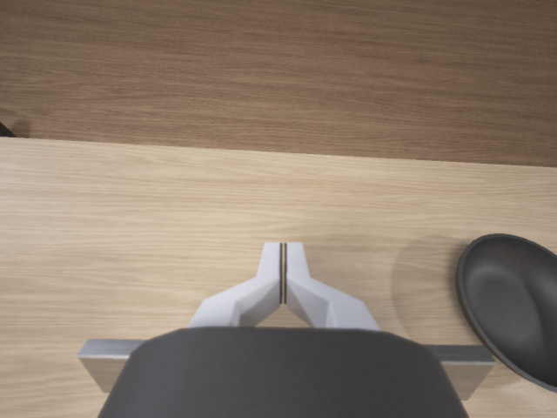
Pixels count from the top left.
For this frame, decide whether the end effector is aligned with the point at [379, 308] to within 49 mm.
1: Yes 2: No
2
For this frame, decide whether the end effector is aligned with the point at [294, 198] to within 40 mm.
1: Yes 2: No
1
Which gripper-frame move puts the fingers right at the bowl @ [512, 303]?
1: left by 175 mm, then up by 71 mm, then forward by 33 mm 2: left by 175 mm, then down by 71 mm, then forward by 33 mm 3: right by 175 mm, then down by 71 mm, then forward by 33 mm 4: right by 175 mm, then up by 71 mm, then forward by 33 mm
3
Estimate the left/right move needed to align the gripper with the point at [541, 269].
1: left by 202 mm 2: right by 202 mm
2
